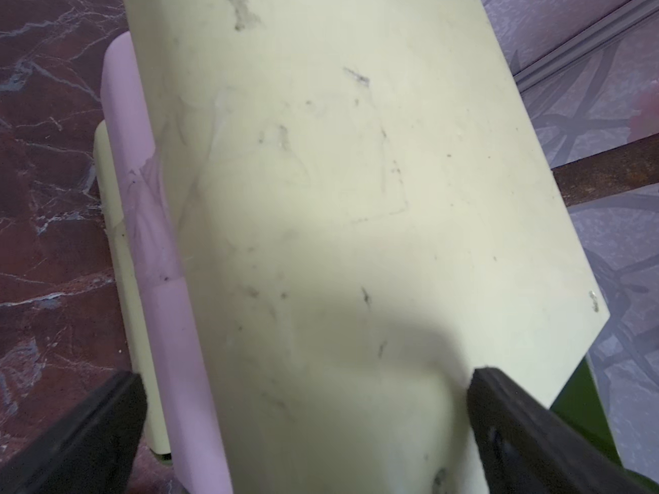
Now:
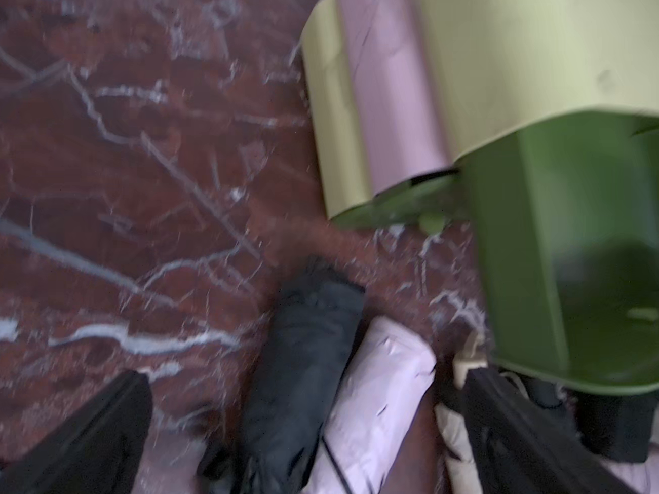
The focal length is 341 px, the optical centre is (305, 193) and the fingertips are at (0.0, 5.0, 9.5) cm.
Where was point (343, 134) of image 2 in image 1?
[144, 335]
